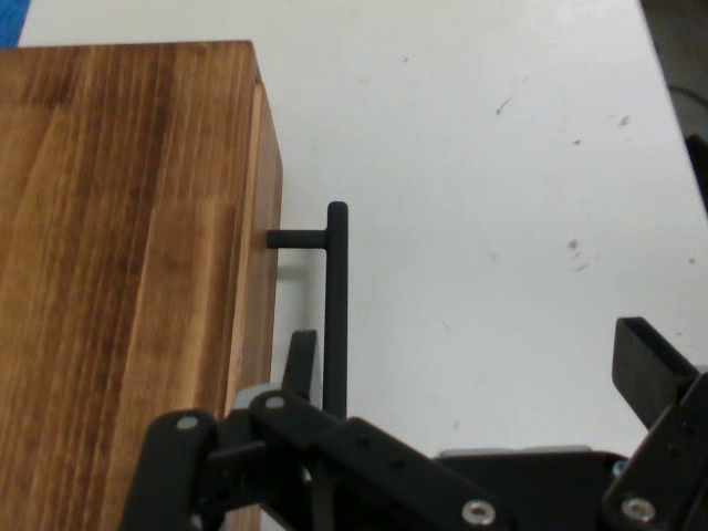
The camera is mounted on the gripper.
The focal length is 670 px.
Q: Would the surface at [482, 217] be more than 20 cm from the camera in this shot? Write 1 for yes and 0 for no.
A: 1
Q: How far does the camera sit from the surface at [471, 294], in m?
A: Somewhere near 0.457 m.
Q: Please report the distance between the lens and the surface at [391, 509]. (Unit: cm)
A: Roughly 10.2 cm from the viewpoint.
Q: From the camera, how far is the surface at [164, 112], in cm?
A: It's roughly 38.2 cm from the lens.
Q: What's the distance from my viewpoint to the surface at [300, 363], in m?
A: I'd say 0.156 m.
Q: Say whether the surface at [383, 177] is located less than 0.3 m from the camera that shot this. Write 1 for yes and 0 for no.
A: 0
